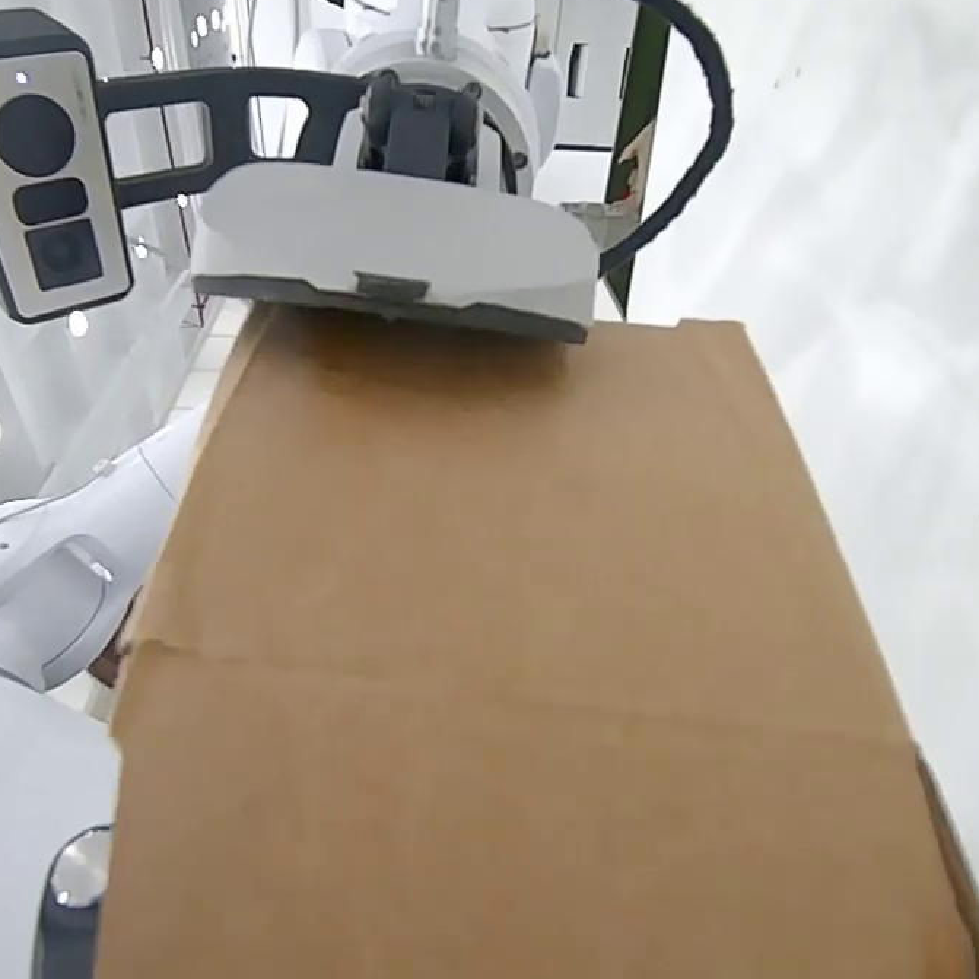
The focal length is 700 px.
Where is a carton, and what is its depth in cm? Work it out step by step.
Location: (531, 825)
Endpoints: (123, 762), (948, 823)
Span in pixels = sqrt((948 - 123)**2 + (823 - 762)**2) = 827 px
True span ~ 7.5 cm
Distance = focal length * true span / span in pixels = 700 * 7.5 / 827 = 6.3 cm
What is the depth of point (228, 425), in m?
0.086
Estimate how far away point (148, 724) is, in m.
0.062
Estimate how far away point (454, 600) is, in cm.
7.1
